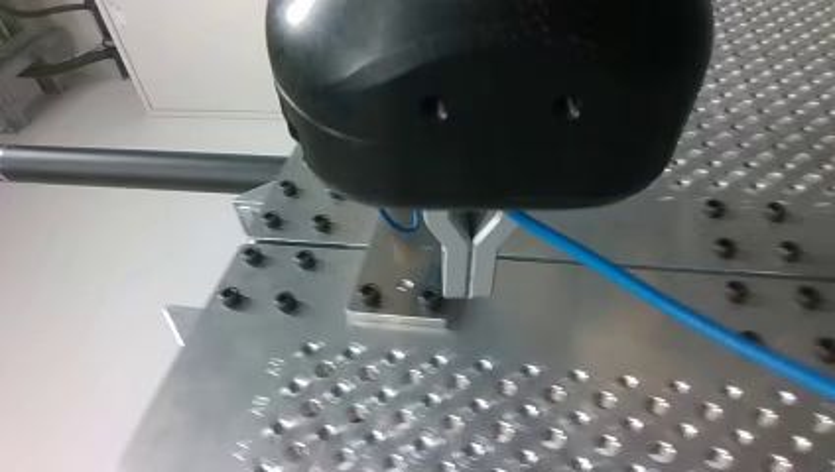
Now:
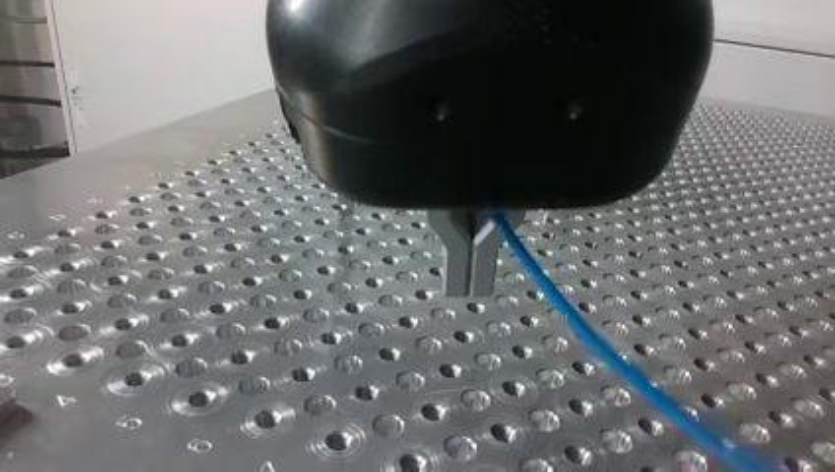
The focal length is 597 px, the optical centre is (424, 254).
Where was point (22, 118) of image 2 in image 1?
[53, 30]
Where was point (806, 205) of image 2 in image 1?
out of view
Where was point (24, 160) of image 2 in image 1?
[70, 72]
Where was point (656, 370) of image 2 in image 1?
[740, 116]
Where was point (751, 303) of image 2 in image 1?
[785, 67]
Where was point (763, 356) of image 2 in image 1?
[795, 96]
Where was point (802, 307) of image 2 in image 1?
[815, 62]
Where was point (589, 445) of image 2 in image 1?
[718, 155]
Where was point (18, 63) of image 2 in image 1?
out of view
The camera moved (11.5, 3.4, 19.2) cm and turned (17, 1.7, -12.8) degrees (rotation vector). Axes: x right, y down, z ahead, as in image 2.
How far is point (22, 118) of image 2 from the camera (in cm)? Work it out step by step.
Same point in image 1: (53, 30)
Lens distortion: small
Corrected for the turn = (53, 30) rotated by (-17, -1.7, 12.8) degrees = (96, 141)
Disparity in x = 96 − 22 = 74 px
Pixels from centre = 96 − 424 = -328 px
Depth = (focal length × move right − pixels from centre × move ahead) ÷ disparity = (597 × 11.5 − (-328) × 19.2) ÷ 74 = (6865.5 − (-6297.6)) ÷ 74 = 13163.1 ÷ 74 = 177.9 cm
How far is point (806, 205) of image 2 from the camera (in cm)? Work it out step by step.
Same point in image 1: out of view, so can't triangulate
Depth by eye ≈ 37.3 cm
